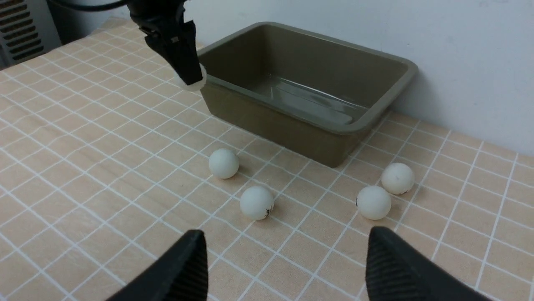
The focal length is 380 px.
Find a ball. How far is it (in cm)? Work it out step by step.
Location: (373, 199)
Opposite edges: (356, 202), (391, 202)
Apparent span = 391 − 356 = 35 px
Real span ≈ 3.9 cm
Depth = focal length × real span ÷ apparent span = 380 × 3.9 ÷ 35 = 42.3 cm
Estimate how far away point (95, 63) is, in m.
0.751
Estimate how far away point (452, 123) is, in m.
0.591
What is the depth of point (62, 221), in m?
0.448
